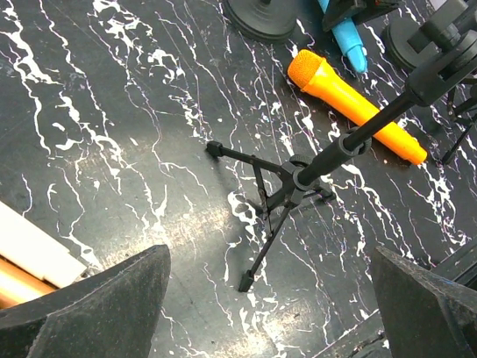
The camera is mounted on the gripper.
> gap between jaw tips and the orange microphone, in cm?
35 centimetres
